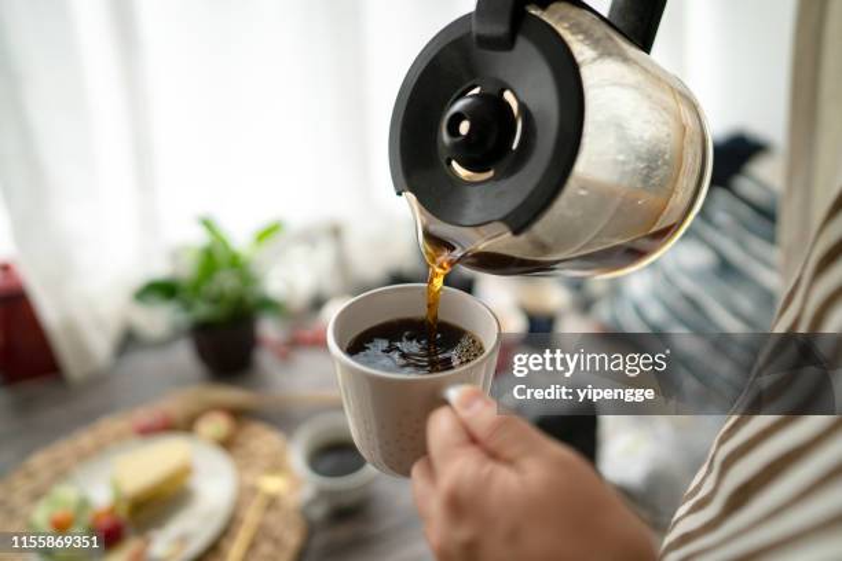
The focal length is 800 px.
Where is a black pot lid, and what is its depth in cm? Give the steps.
Location: (489, 125)
Edge pixels: (434, 213), (549, 26)
Apparent size = √((549 - 434)² + (213 - 26)²) = 220 px
Physical size ≈ 10.8 cm
Depth = focal length × physical size / apparent size = 800 × 10.8 / 220 = 39.3 cm
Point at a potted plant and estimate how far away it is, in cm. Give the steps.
Location: (219, 297)
Edge pixels: (216, 373), (218, 226)
Apparent size = √((218 - 216)² + (373 - 226)²) = 147 px
Physical size ≈ 17.8 cm
Depth = focal length × physical size / apparent size = 800 × 17.8 / 147 = 96.9 cm
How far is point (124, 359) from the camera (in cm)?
104.3
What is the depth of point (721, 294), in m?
0.952
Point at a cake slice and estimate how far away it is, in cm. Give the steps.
Location: (150, 473)
Edge pixels: (116, 495), (189, 448)
Apparent size = √((189 - 116)² + (495 - 448)²) = 87 px
Physical size ≈ 8.6 cm
Depth = focal length × physical size / apparent size = 800 × 8.6 / 87 = 79.1 cm
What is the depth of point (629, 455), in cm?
80.5
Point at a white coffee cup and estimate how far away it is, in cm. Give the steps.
Location: (403, 393)
Edge pixels: (363, 455), (446, 286)
Apparent size = √((446 - 363)² + (455 - 286)²) = 188 px
Physical size ≈ 10.5 cm
Depth = focal length × physical size / apparent size = 800 × 10.5 / 188 = 44.7 cm
